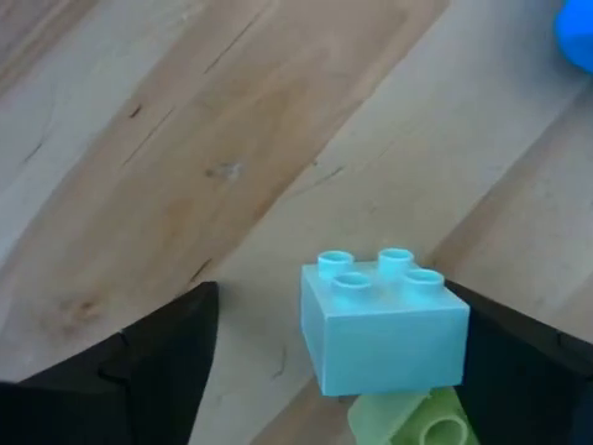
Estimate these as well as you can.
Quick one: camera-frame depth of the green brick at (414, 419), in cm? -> 10.0 cm
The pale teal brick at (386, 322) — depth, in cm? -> 8.0 cm
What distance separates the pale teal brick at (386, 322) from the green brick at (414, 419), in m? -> 0.037 m
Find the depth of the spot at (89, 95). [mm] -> 92 mm
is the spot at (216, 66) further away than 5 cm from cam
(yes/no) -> yes
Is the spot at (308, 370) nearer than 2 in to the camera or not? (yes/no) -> no
